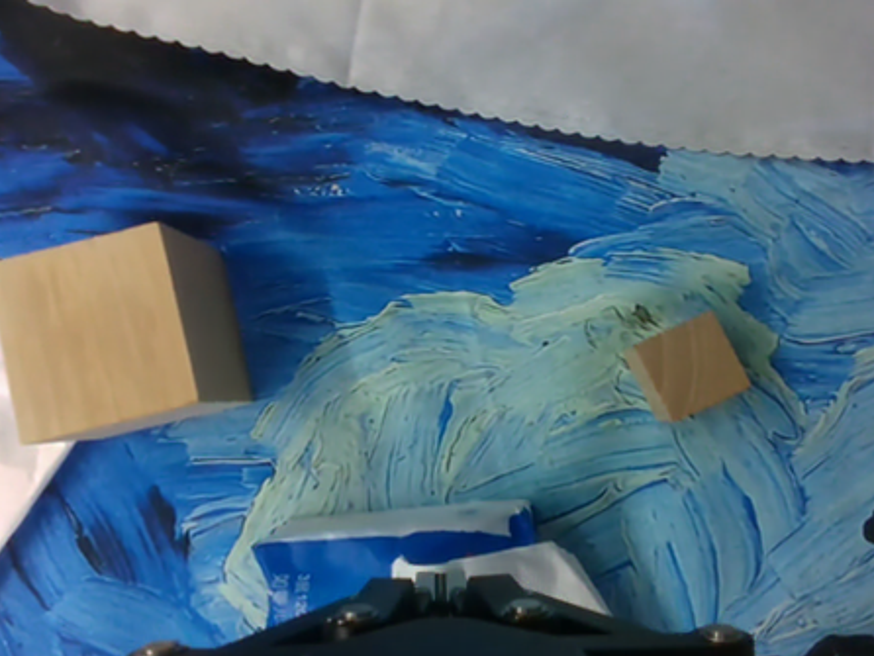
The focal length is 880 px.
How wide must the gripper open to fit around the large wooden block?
Somewhere near 0.079 m.
